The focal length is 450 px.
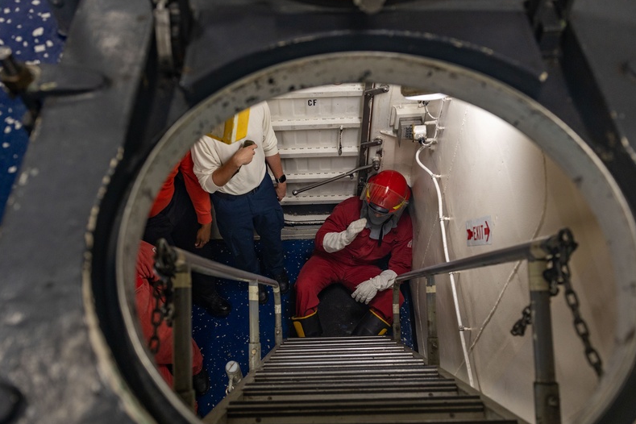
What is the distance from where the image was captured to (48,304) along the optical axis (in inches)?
44.5

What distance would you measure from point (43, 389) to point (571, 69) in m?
1.95

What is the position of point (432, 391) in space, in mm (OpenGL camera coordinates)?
(584, -920, -2272)

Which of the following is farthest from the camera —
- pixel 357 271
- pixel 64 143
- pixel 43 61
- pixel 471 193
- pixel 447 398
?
pixel 357 271

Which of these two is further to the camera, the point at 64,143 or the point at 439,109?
the point at 439,109

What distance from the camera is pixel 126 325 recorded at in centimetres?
123

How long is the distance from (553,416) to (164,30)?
1.87 meters

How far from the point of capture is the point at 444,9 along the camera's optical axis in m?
1.71

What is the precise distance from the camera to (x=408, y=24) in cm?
168

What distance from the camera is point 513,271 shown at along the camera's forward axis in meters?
2.49

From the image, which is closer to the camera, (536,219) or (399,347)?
(536,219)

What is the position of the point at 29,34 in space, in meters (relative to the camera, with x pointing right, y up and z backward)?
(-1.85, 1.14, -2.84)

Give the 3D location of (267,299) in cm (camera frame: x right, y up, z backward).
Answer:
(-57, -97, -490)

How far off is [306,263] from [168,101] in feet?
12.1

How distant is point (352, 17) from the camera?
1.70 meters

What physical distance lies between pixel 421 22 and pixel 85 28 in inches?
48.2

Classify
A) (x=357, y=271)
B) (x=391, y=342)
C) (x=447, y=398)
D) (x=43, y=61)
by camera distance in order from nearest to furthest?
(x=447, y=398)
(x=43, y=61)
(x=391, y=342)
(x=357, y=271)

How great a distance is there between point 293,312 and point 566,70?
3945 mm

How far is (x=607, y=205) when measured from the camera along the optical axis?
149cm

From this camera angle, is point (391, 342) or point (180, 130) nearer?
point (180, 130)

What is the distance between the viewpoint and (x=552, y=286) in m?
1.67

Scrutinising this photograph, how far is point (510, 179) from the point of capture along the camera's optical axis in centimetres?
263

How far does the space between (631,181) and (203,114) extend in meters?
1.43
